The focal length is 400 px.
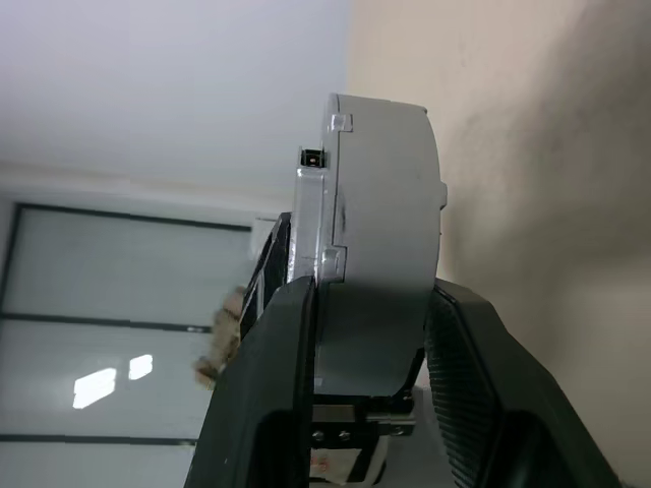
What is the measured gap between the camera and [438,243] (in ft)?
0.29

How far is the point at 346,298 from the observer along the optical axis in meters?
0.09

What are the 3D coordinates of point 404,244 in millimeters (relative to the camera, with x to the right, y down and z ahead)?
(18, 0, 87)

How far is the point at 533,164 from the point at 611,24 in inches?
2.39

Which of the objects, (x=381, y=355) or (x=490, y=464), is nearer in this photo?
(x=490, y=464)

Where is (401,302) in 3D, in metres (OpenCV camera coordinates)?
(0.018, 0.013, 0.089)

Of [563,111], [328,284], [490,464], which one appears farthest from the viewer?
[563,111]

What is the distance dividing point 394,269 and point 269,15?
3.170ft

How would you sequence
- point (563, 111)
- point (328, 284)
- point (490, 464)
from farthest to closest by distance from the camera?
point (563, 111), point (328, 284), point (490, 464)

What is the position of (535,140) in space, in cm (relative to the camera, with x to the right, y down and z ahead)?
(10.3, -5.0, 19.2)

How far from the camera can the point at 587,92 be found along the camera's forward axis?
0.535ft

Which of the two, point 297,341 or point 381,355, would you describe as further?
point 381,355

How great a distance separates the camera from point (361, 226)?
8.7 centimetres

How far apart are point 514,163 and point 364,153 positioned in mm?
146

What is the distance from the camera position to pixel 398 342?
9.3 cm

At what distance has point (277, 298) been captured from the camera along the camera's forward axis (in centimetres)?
8.1

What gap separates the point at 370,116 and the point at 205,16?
3.219 ft

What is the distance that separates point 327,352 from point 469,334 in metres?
0.04

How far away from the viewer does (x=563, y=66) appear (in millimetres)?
178

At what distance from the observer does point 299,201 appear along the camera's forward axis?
0.10 m

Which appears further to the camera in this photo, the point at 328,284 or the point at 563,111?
the point at 563,111

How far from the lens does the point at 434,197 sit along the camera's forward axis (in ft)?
0.30
